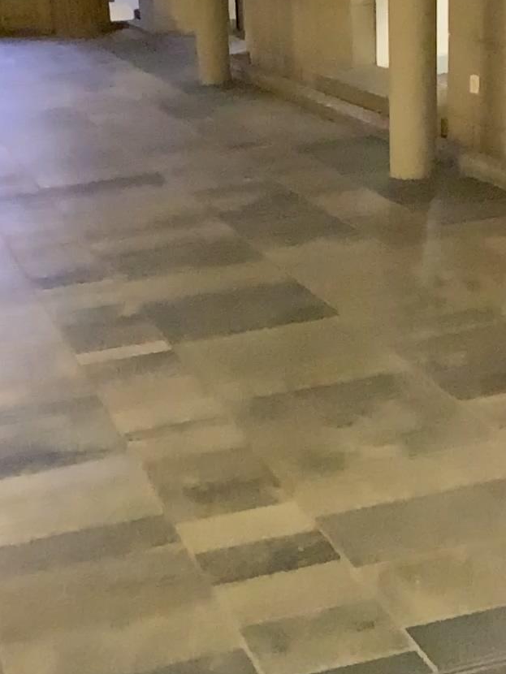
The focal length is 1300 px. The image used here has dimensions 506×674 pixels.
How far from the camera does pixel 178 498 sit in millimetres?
3089

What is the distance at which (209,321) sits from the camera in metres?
4.28

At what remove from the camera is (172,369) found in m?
3.89

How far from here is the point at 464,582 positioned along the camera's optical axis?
2.65 meters

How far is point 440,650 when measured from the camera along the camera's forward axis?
2425 mm

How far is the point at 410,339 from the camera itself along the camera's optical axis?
4.02m

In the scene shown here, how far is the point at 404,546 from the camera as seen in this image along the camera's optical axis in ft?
9.20

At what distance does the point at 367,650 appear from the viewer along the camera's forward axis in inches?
96.2

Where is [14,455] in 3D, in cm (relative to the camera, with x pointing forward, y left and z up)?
(338, 63, -31)

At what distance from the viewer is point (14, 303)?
458 centimetres

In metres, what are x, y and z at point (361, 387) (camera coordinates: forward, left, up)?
(3.67, -0.31, -0.15)

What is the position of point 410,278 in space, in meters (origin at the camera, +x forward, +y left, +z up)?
(4.61, -0.55, 0.20)
